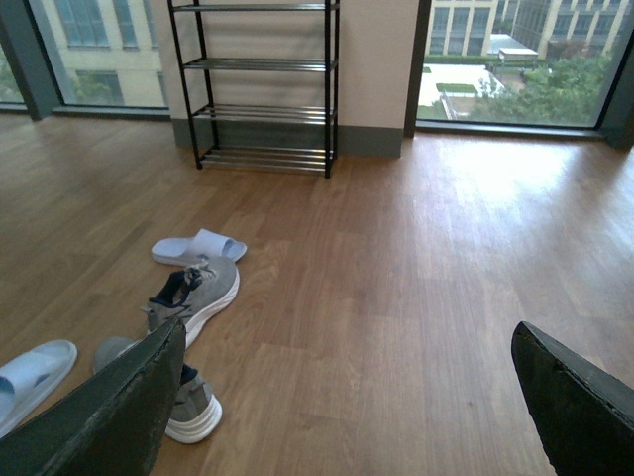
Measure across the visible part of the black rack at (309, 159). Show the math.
Physical size ≈ 59.3 cm
Edge pixels: (183, 88), (338, 88)
Size in the image = 338 − 183 = 155 px
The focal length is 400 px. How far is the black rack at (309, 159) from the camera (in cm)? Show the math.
Depth = focal length × physical size / size in the image = 400 × 59.3 / 155 = 153.0 cm
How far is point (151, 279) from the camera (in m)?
0.924
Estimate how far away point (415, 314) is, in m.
0.823
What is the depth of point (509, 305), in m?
0.846
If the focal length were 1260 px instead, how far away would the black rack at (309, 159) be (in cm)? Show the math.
Depth = focal length × physical size / size in the image = 1260 × 59.3 / 155 = 482.1 cm
